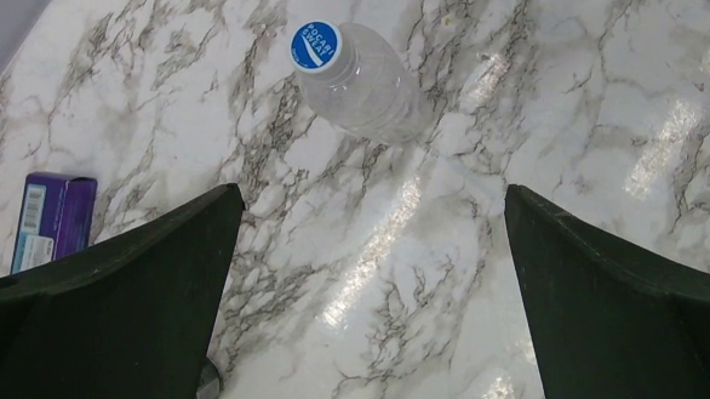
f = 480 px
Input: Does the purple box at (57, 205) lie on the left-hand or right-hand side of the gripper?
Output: The answer is left.
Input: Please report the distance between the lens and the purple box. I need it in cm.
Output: The depth is 45.1 centimeters.
